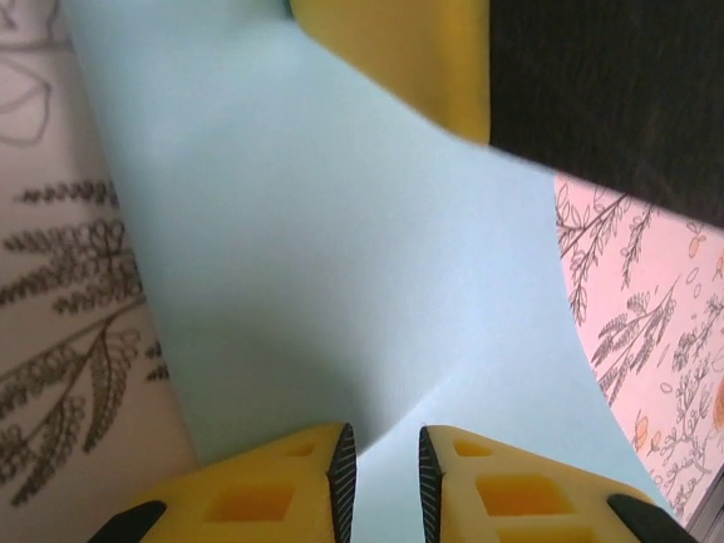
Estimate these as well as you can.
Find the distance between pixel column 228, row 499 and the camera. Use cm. 6.8 centimetres, roughly.
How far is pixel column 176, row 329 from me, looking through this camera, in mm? About 72 millimetres from the camera.
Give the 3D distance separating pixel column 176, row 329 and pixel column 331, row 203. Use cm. approx 3.2 centimetres
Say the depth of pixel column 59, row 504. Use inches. The depth is 2.6 inches.
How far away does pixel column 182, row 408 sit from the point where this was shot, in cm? 7.5 centimetres, roughly.
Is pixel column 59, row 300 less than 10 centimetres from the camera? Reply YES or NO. YES
